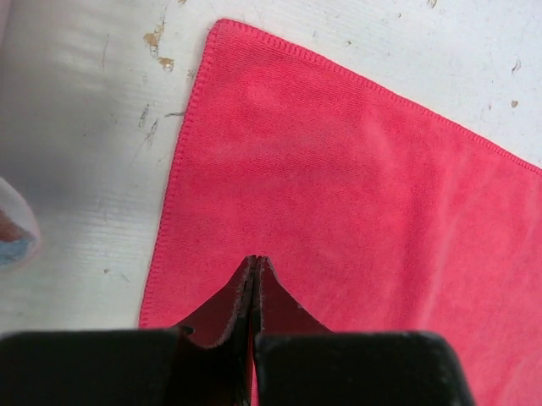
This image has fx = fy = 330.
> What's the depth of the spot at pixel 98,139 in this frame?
around 189 mm
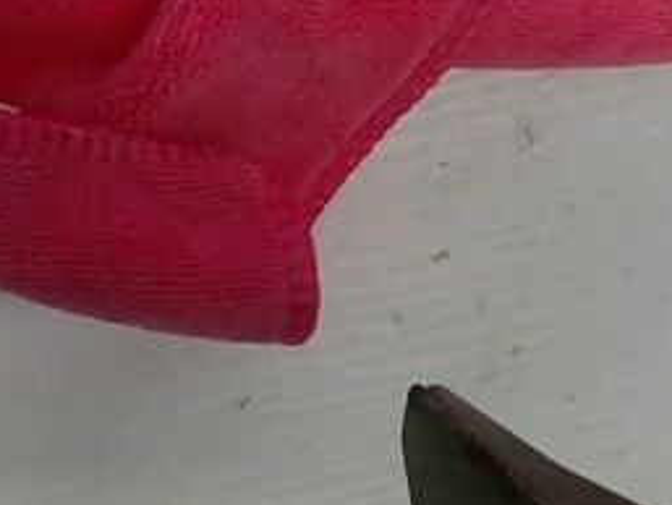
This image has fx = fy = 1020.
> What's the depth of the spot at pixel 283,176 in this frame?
around 161 mm
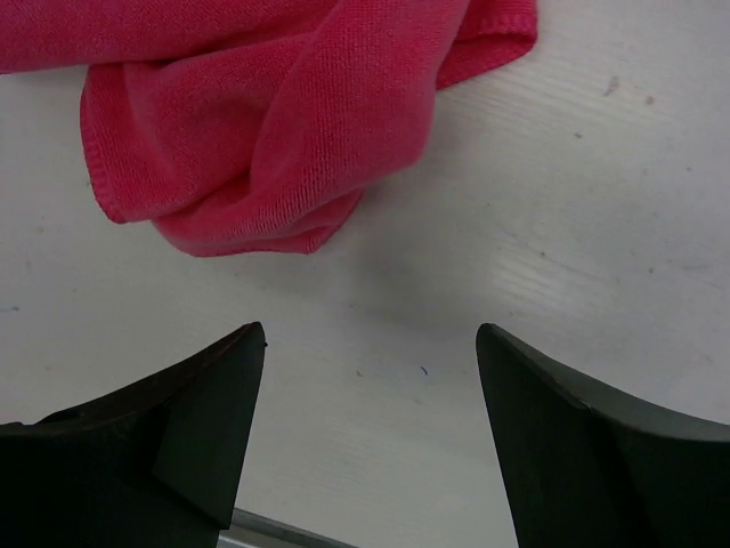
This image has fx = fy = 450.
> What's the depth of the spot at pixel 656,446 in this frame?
around 56 mm
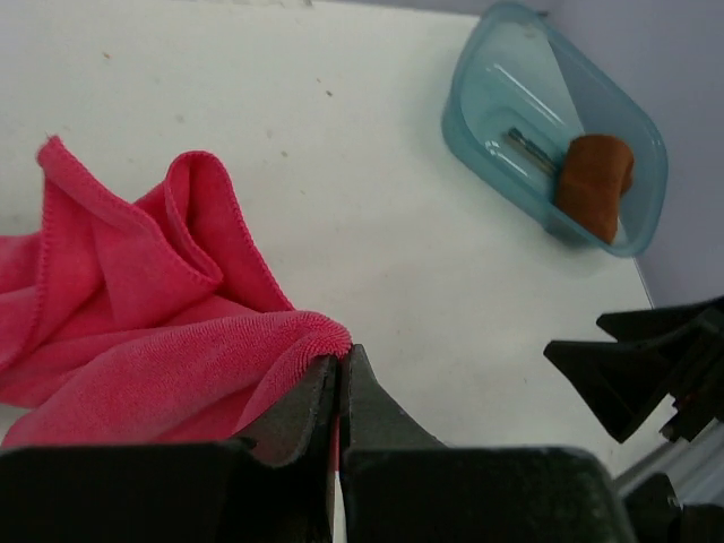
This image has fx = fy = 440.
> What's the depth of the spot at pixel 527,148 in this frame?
around 641 mm
